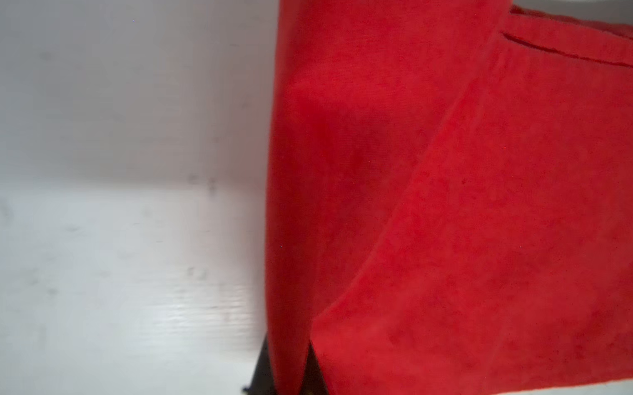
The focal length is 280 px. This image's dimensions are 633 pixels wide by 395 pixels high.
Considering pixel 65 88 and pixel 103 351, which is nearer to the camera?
pixel 65 88

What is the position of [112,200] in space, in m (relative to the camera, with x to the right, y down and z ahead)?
(-0.104, 0.002, 0.132)

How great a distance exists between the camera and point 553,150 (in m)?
0.17

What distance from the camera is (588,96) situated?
0.546ft

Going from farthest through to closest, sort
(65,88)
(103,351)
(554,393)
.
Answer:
(554,393) > (103,351) > (65,88)

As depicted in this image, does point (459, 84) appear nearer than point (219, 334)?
Yes

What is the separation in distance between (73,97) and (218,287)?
11.5 centimetres

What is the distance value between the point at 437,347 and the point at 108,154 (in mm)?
209

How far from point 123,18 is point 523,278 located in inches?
9.92

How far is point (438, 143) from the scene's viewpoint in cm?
14.4

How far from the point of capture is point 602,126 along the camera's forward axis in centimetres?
17.1

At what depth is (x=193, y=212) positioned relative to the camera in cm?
14.4

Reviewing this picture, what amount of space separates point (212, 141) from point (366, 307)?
118 mm

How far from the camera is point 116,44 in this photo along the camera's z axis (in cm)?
11.9

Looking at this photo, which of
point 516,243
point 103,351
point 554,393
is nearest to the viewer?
point 103,351

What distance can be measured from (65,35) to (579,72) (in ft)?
0.85

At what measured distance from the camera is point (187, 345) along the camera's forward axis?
0.16 meters

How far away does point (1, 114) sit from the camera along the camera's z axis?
11.1 cm

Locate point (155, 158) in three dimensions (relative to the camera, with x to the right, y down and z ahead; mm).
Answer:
(-83, -19, 134)

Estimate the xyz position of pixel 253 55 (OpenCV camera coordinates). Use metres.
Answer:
(-0.033, -0.068, 0.137)

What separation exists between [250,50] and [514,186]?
0.16 metres

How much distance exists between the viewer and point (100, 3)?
0.11 meters

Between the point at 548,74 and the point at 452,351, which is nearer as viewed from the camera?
the point at 548,74
